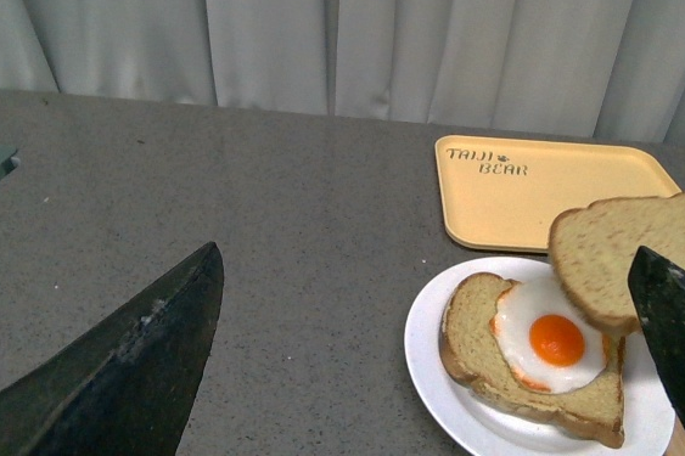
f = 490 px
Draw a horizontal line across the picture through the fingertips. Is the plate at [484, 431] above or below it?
below
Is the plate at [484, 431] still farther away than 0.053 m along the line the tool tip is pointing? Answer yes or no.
yes
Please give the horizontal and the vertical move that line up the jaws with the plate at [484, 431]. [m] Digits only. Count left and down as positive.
[-0.06, 0.25]
